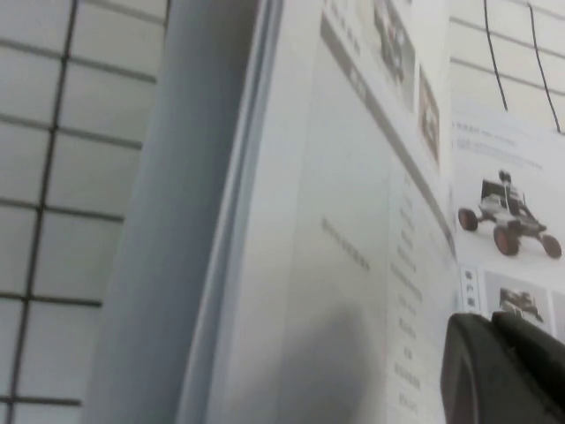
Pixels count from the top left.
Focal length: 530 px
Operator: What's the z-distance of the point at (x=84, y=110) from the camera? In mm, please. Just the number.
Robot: 267
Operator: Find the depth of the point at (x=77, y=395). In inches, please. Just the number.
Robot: 8.6
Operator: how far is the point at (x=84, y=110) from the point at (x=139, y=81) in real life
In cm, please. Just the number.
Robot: 3.4
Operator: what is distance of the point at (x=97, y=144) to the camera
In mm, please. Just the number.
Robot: 263
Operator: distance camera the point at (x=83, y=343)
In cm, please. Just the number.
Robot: 22.8
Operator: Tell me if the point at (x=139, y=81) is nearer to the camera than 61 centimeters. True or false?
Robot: true
